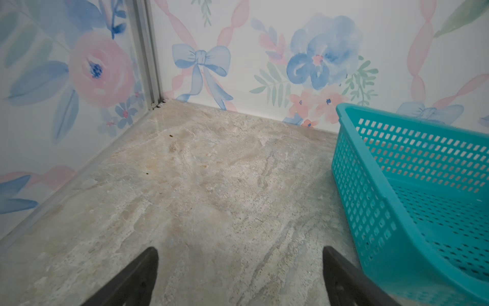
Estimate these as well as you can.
The gap between the jaw tips and the teal basket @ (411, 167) is about 0.377 m.
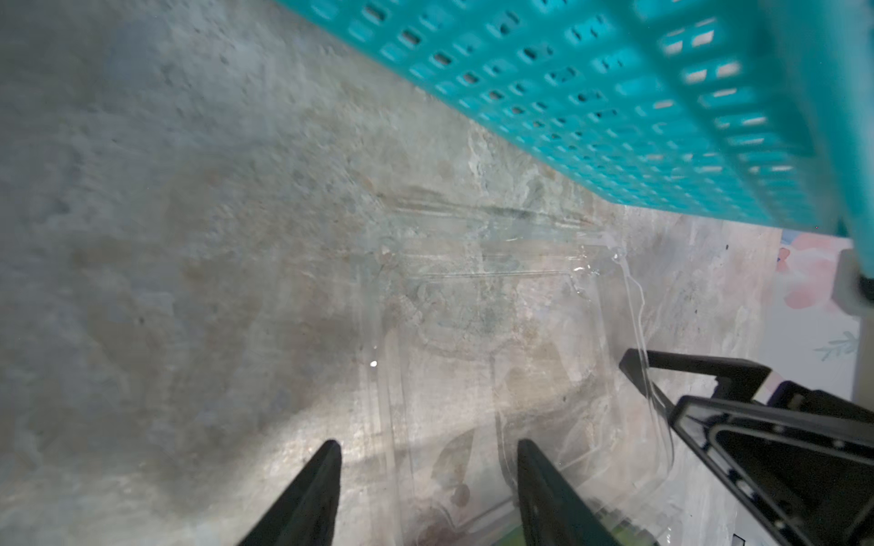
The gap between the jaw tips and the teal basket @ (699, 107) is about 0.111 m.
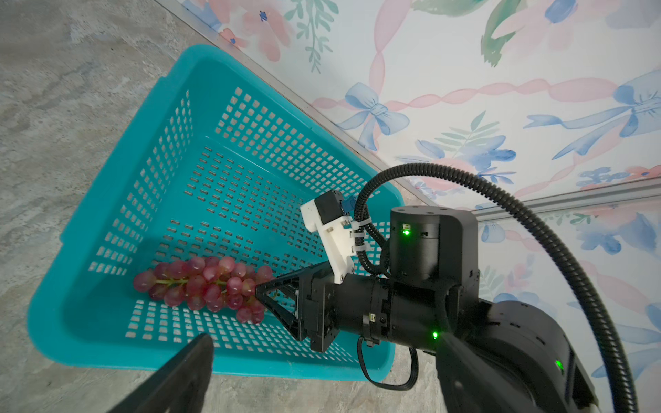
The gap between the jaw tips and the teal basket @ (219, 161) is about 0.283 m.
